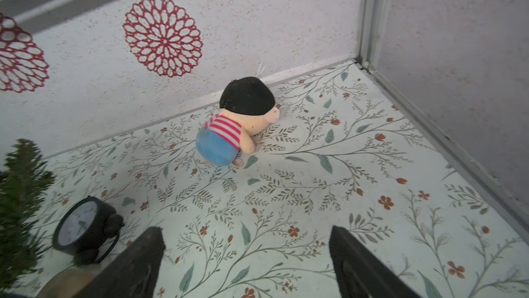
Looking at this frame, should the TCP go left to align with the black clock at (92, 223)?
yes
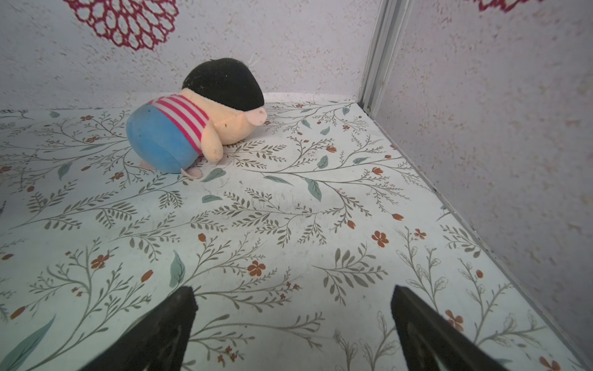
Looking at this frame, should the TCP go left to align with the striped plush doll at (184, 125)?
yes
